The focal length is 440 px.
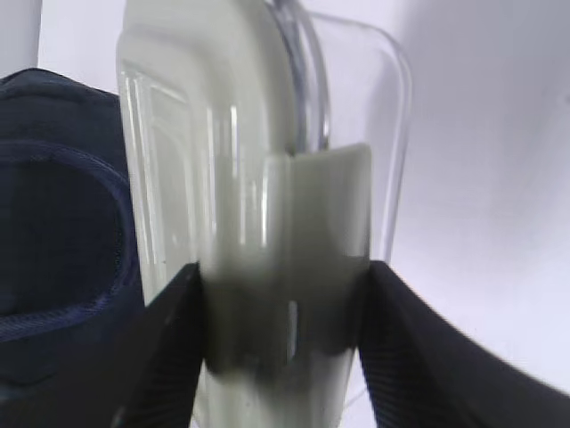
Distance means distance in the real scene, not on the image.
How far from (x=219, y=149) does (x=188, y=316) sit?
3.6cm

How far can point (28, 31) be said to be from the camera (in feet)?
2.715

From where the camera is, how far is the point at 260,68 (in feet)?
0.285

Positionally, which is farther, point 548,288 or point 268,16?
point 548,288

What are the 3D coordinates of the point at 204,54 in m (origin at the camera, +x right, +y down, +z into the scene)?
(-0.018, -0.032, 0.098)

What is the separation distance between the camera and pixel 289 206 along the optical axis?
88mm

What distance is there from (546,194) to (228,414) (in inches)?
7.09

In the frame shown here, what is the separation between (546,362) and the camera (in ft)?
0.687

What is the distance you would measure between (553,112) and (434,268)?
3.94 inches

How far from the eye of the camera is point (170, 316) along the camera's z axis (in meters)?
0.087

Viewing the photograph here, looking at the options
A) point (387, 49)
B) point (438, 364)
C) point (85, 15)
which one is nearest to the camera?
point (438, 364)

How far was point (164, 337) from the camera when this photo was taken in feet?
0.262

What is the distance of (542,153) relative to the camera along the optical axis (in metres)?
0.213

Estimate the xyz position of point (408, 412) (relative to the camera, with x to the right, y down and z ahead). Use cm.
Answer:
(2.2, 3.8, 7.8)

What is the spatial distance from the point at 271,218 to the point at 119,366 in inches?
1.48

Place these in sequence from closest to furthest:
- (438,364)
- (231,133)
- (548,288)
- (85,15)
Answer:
(438,364) < (231,133) < (548,288) < (85,15)

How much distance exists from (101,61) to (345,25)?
0.427 m

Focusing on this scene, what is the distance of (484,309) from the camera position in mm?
230

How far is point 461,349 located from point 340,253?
0.096ft

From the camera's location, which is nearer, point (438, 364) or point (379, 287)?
point (438, 364)

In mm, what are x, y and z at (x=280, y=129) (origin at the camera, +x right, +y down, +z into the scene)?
(-1, -13, 86)

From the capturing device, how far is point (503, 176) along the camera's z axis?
226 mm

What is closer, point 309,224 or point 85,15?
point 309,224
